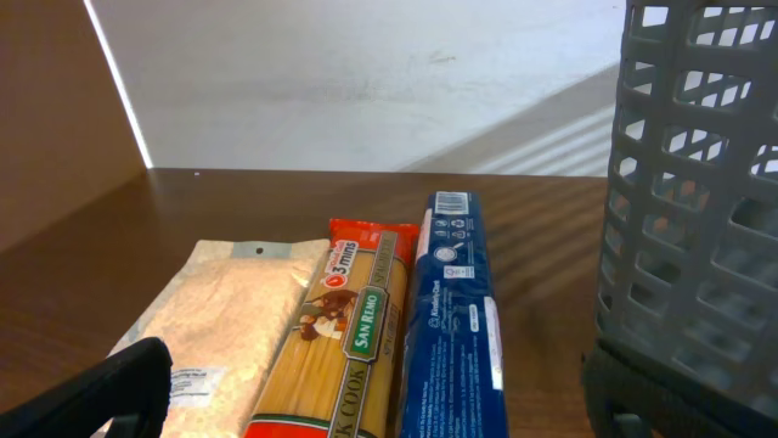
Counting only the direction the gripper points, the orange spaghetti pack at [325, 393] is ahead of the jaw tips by 0.108 m.
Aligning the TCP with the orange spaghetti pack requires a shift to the left.
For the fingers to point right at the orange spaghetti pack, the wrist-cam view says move down.
